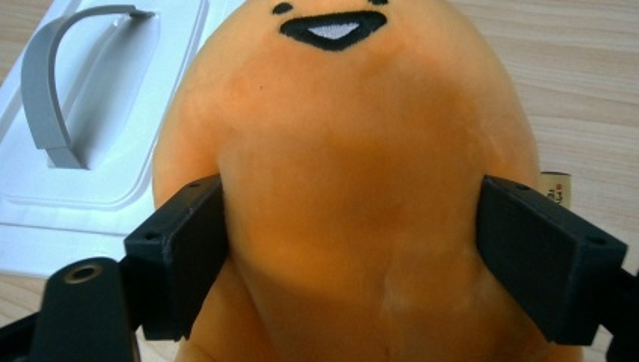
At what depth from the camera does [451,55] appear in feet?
0.310

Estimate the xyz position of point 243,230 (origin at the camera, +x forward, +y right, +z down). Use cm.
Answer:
(9.1, -2.1, 1.4)

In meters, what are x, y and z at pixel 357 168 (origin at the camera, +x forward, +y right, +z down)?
(0.089, 0.011, -0.003)

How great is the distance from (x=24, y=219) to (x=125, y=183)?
65 millimetres

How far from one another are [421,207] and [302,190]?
33 mm

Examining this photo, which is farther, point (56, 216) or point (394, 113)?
point (56, 216)

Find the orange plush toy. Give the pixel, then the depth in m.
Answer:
[354,172], 0.089 m

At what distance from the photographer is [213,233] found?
83 mm

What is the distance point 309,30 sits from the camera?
0.097 m

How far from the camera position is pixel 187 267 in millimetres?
69

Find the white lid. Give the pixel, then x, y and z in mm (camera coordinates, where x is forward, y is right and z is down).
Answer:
[121, 172], at (196, -119, -5)

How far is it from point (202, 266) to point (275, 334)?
32mm

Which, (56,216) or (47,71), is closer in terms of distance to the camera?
(47,71)

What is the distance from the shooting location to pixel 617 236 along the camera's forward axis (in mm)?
141

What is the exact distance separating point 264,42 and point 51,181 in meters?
0.188

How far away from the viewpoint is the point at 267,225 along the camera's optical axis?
90mm

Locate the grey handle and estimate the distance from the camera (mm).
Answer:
(48, 83), 172 mm

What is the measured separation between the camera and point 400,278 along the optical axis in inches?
3.51

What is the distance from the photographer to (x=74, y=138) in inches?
8.01
